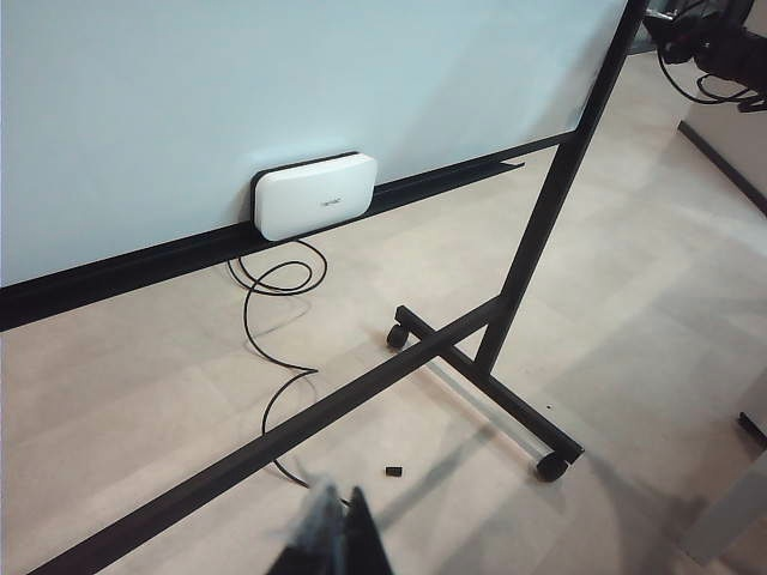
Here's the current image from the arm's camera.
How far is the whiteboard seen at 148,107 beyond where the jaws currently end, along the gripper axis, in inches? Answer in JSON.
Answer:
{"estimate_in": 12.3}
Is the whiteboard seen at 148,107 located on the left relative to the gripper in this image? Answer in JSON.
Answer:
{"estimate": true}
